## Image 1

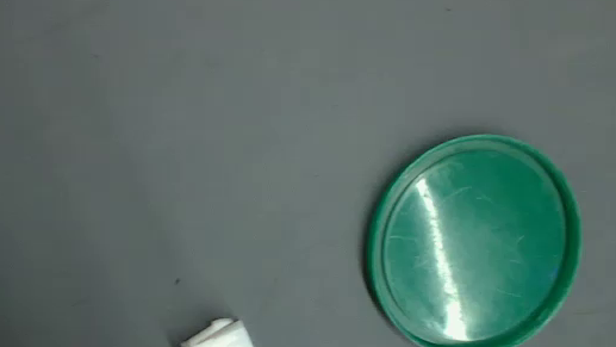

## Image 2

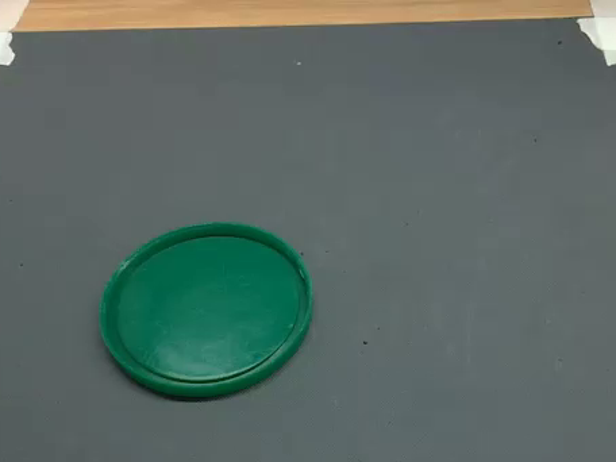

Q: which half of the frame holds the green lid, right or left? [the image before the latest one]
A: Right.
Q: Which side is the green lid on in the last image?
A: Left.
